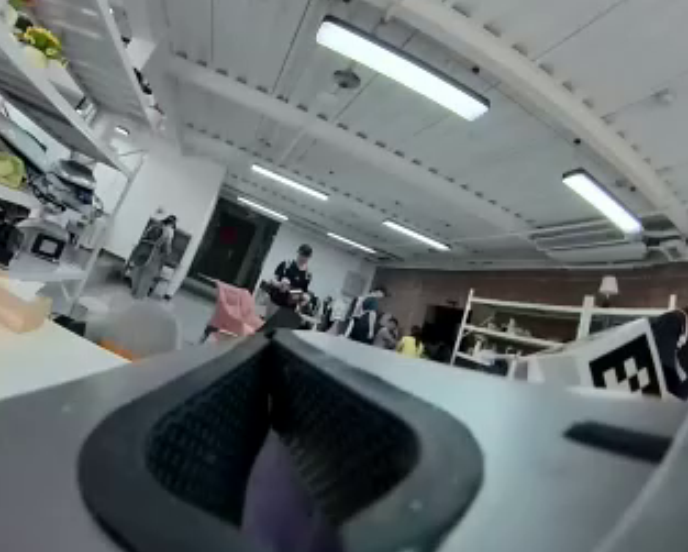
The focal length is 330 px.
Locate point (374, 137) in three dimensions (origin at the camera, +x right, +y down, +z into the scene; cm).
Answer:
(37.5, -145.8, 341.4)

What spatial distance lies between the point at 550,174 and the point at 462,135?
3.421ft

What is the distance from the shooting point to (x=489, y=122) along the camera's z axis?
2607mm

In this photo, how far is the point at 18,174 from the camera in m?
0.866

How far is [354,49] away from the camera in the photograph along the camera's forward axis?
1.679 meters

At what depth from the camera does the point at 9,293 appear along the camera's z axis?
22.09 inches

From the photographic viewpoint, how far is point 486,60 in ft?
5.649

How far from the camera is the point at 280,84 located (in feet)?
9.302

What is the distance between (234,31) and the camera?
2.165 meters

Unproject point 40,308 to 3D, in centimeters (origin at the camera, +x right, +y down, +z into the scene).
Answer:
(-74.0, 13.7, 64.5)

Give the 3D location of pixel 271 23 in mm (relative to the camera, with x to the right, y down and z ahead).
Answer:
(-479, -1900, 1998)

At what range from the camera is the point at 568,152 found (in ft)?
8.754

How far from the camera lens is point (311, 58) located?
2341 millimetres
